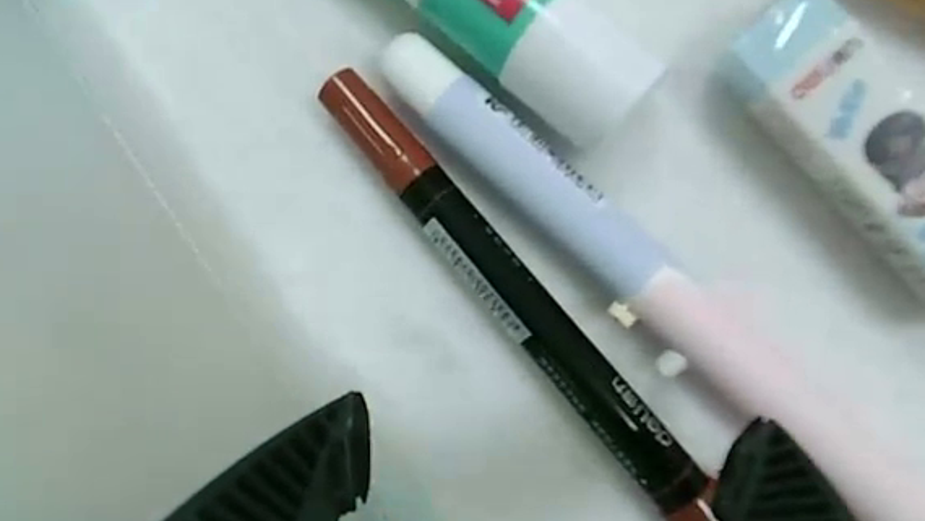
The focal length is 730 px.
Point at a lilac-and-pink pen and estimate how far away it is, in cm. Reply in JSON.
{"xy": [641, 278], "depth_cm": 13.6}
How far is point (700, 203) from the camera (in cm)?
14.2
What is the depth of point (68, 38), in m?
0.16
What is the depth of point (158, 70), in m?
0.16
